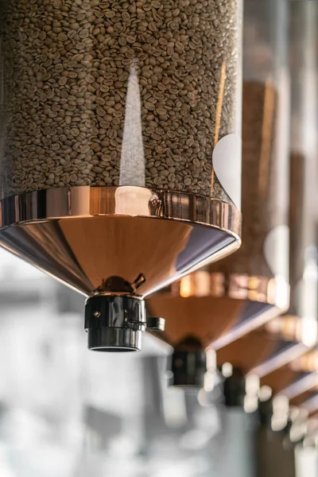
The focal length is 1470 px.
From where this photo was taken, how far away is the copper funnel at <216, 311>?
Looking through the camera, the copper funnel at <216, 311> is about 5.1 feet away.
